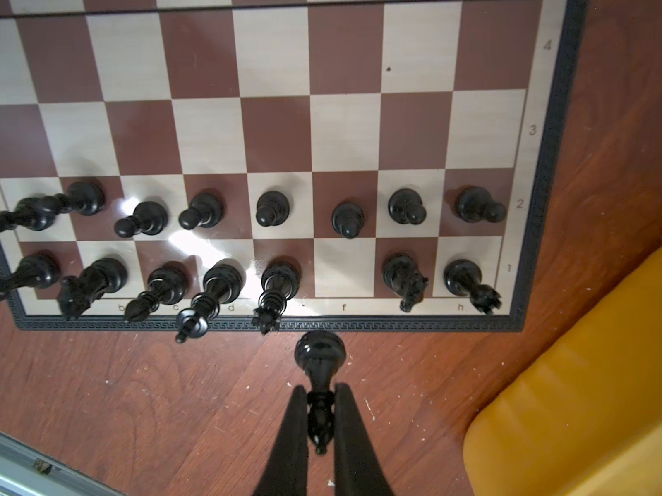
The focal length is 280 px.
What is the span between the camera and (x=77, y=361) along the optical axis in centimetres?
18.0

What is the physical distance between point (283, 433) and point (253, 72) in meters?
0.128

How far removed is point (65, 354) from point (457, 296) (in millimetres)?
248

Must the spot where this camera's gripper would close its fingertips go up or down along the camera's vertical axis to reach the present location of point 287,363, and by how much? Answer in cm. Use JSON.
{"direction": "down", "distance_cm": 2.2}

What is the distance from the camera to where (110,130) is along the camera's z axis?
126mm

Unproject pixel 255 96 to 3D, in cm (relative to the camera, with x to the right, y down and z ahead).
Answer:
(-3.4, -6.4, 12.2)

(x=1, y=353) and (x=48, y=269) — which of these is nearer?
(x=48, y=269)

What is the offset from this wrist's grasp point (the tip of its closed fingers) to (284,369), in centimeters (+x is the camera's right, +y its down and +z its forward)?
(-2.6, 2.6, 8.8)

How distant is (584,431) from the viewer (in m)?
0.135

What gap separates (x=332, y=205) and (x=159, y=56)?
97 millimetres

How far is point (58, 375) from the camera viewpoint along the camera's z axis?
0.183 meters

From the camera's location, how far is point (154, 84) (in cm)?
12.0

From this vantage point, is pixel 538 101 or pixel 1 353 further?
pixel 1 353

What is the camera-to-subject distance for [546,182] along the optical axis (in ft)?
0.445

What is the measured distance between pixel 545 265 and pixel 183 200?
0.201 meters

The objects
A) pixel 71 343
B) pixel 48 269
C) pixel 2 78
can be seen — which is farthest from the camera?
pixel 71 343

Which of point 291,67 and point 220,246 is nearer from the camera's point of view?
point 291,67

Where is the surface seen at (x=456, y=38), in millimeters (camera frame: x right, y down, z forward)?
(52, -83, 117)

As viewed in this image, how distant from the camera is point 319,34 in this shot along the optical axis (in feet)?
0.380

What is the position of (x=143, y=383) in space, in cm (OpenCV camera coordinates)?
(-12.7, 8.6, 18.6)

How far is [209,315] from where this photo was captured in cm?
11.9

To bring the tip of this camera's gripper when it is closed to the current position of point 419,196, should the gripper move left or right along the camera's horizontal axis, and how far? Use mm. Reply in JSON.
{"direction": "right", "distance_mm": 46}

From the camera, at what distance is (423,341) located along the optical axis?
0.179 m

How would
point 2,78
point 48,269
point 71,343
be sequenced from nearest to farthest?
point 2,78 < point 48,269 < point 71,343

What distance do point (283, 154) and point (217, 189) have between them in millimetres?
36

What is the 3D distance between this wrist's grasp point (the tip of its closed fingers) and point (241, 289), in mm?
71

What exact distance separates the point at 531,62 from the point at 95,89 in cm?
19.2
